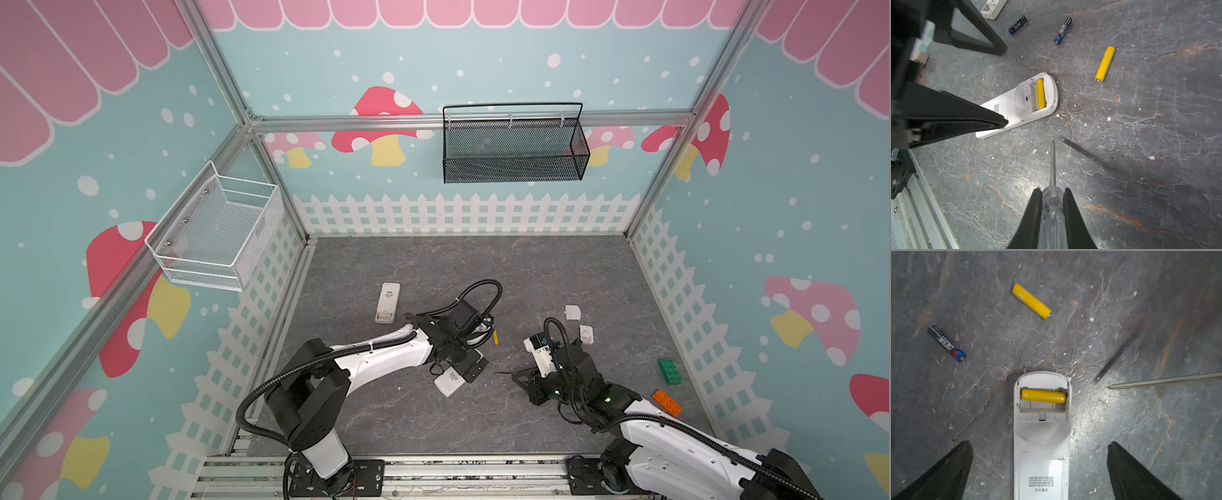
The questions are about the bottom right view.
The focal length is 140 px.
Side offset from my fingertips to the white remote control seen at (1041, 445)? 4 mm right
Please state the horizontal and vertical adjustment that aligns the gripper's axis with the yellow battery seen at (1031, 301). 5 mm left; 84 mm up
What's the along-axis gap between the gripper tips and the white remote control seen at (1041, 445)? 31 mm
